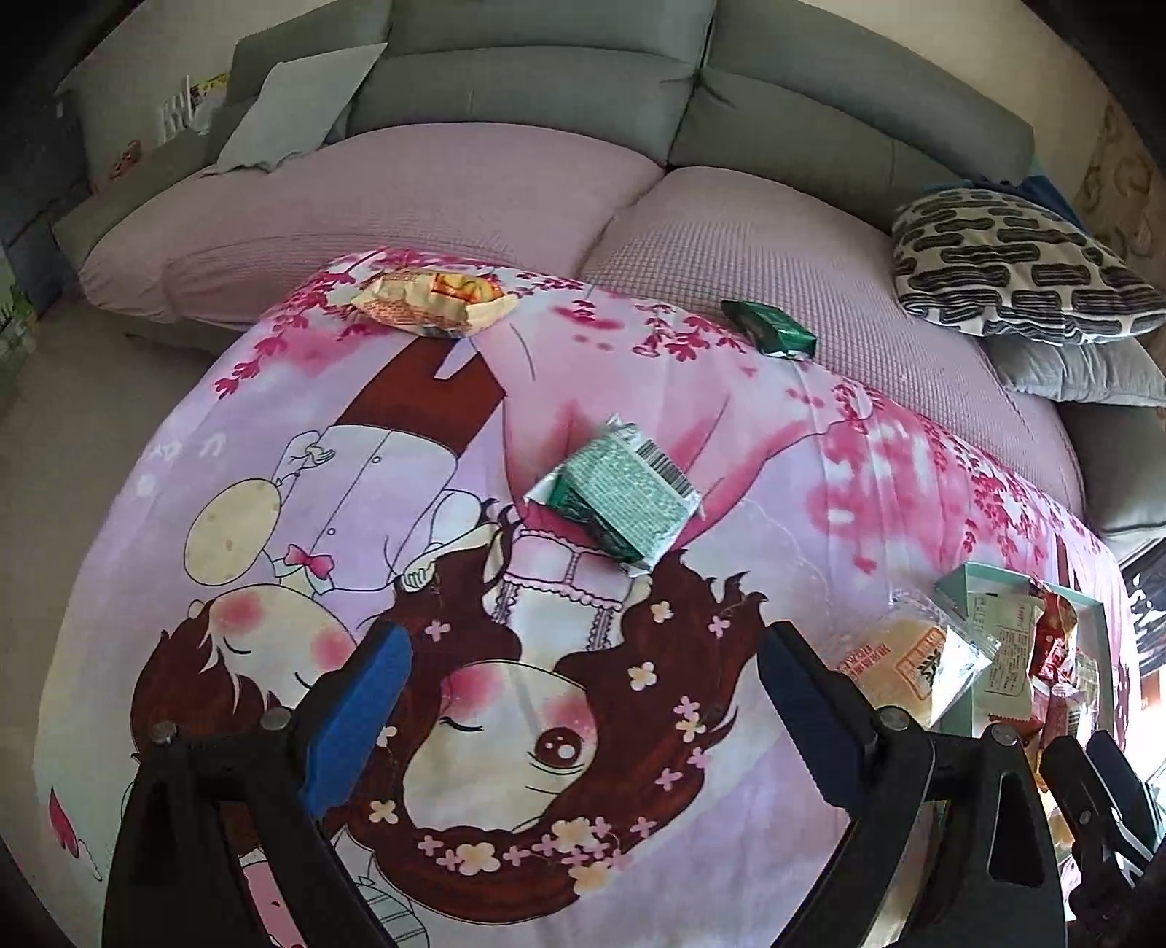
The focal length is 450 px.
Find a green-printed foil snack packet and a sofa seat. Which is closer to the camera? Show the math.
Green-printed foil snack packet: pixel (617, 485), depth ≈ 20.5 cm
Sofa seat: pixel (710, 235), depth ≈ 40.8 cm
Comparison: 20.5 < 40.8
Answer: green-printed foil snack packet
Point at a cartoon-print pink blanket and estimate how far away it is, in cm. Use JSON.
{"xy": [584, 768], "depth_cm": 16.5}
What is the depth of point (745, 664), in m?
0.19
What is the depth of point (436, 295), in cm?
24.3
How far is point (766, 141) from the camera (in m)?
0.56
